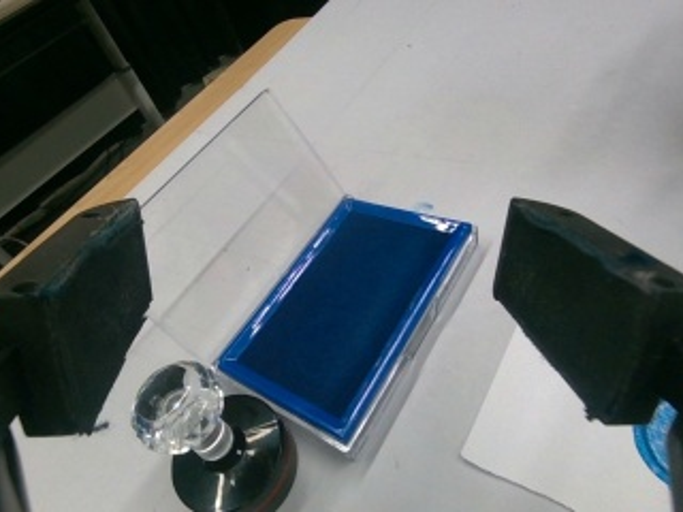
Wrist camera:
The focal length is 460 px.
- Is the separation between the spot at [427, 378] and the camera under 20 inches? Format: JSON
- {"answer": true}
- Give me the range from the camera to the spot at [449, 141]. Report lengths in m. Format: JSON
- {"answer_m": 0.334}
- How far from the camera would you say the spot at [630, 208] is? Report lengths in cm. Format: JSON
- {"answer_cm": 25.7}
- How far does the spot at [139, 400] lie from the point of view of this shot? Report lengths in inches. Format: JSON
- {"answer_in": 6.4}
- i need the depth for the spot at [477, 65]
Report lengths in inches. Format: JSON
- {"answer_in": 15.4}
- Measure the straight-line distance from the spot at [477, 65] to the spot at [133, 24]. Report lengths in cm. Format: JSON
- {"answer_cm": 190.6}
